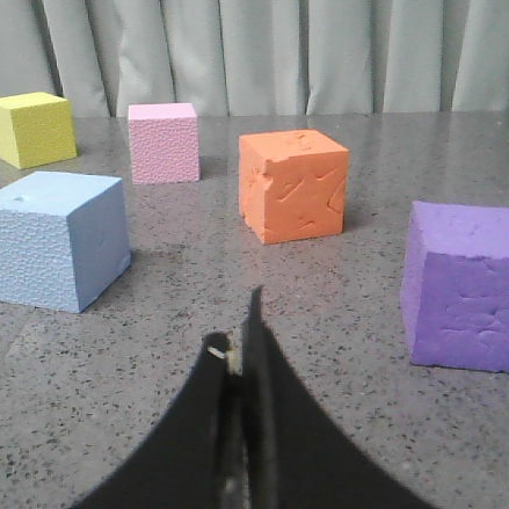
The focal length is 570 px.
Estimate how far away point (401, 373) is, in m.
0.262
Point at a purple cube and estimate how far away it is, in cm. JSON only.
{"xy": [486, 268], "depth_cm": 24.3}
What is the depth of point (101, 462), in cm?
21.9
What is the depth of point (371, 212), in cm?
43.9
